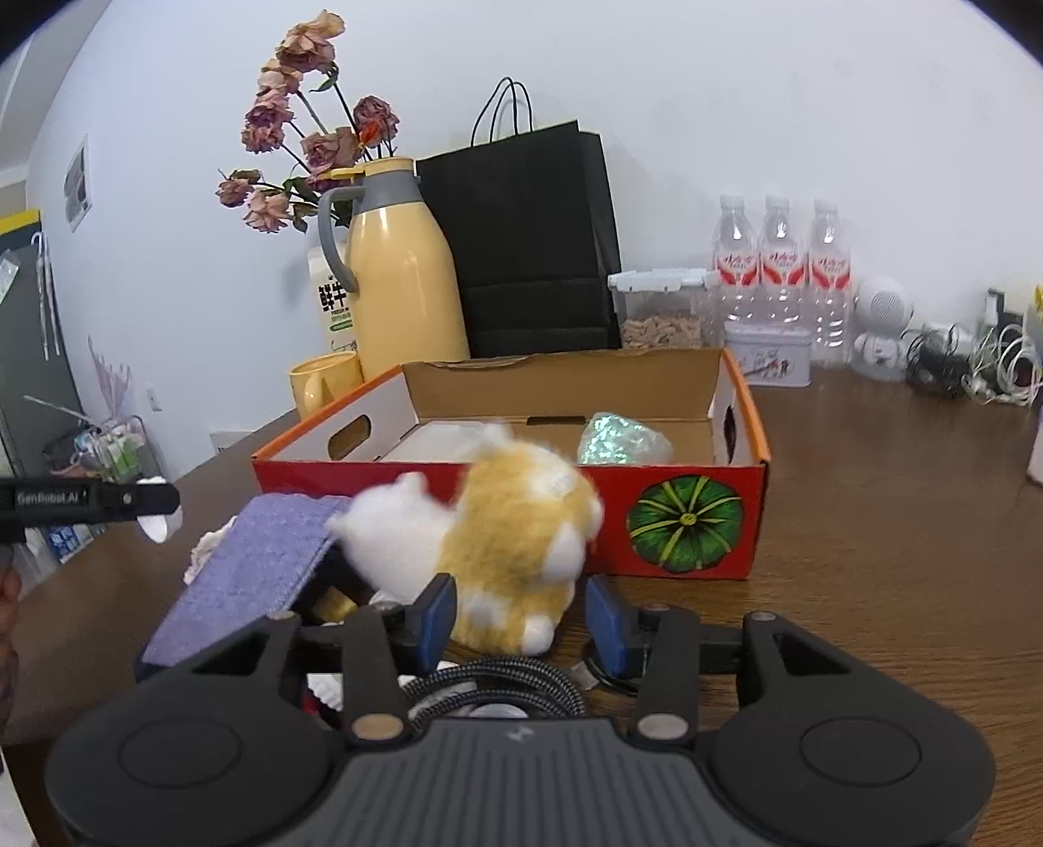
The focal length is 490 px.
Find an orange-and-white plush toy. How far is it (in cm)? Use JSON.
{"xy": [502, 535], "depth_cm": 15.8}
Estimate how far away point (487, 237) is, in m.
0.584
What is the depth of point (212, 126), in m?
0.758
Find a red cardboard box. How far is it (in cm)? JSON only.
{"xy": [685, 522], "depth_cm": 22.8}
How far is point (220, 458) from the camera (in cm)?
54.5
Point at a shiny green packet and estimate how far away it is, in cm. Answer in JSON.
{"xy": [623, 440], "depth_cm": 28.3}
